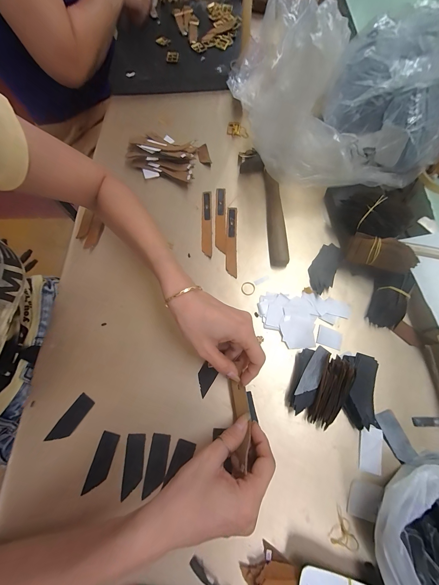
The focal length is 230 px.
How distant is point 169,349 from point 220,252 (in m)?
0.165

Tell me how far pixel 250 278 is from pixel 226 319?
4.75 inches

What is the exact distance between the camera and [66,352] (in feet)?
1.072

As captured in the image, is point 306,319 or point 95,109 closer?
point 306,319

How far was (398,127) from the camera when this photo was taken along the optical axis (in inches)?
12.94

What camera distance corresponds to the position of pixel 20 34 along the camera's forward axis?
15.83 inches

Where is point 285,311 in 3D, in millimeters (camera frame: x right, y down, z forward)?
(93, 27, 329)

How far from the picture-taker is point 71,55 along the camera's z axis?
1.377ft

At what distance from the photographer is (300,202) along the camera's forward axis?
1.301 feet

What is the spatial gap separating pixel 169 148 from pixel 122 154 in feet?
0.635

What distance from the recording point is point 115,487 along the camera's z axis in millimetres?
273

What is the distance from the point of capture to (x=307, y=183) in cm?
35.7

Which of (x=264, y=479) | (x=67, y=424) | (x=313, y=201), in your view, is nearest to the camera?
(x=264, y=479)

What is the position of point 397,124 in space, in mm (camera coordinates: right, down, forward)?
(249, -235, 327)

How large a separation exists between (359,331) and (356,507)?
198mm

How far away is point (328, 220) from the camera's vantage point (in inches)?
14.80

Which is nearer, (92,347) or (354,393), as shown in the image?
(354,393)

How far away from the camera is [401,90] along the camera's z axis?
315 mm

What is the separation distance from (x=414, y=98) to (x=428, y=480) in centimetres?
45.1

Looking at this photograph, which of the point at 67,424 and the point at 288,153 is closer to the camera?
the point at 67,424

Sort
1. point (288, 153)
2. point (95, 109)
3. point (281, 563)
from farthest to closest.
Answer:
1. point (95, 109)
2. point (288, 153)
3. point (281, 563)

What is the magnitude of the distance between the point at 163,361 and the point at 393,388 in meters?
0.301

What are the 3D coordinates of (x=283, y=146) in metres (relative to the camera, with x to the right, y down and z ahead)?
(0.095, -0.219, 0.350)
